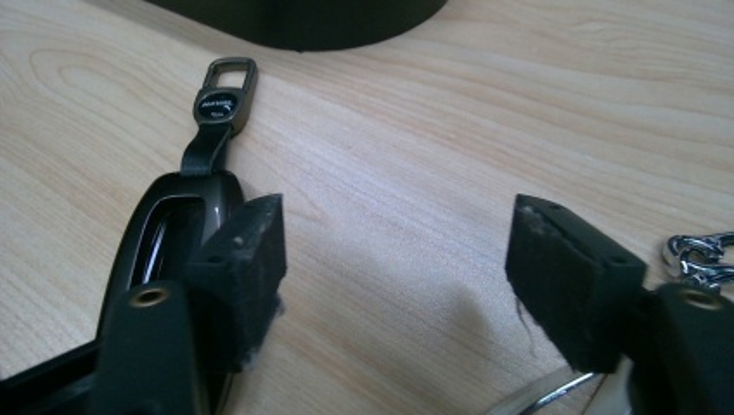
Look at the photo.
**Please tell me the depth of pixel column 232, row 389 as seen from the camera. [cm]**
Estimated at 10.7 centimetres.

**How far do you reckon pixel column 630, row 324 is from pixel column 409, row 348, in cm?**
Straight line: 6.1 centimetres.

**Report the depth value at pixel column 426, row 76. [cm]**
Looks like 16.7 centimetres.

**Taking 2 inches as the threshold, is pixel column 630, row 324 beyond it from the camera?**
yes

